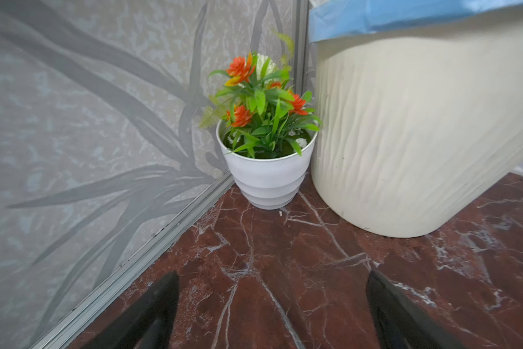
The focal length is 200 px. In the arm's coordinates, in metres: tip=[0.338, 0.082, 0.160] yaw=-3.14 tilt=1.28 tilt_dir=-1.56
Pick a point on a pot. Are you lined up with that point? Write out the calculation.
Pot: pixel (266, 181)
Where the gripper would land if lowered straight down: (272, 344)
Gap right in the picture ≈ -0.005 m
Gap up in the picture ≈ 0.133 m
Picture right, in the arm's axes = (cos(yaw), sin(yaw)) = (cos(-3.14), sin(-3.14)) = (-1.000, -0.002)
Picture up, in the arm's axes = (-sin(yaw), cos(yaw)) = (0.002, -1.000)
Move = gap right × picture right + gap up × picture up = -0.005 × (-1.000, -0.002) + 0.133 × (0.002, -1.000) = (0.005, -0.133) m
Target = tip + move = (0.338, 0.082) + (0.005, -0.133) = (0.343, -0.051) m
Distance to move = √(0.005² + (-0.133)²) = 0.133 m
Lined up (within 0.02 m)? 0.133 ≥ 0.02, so no
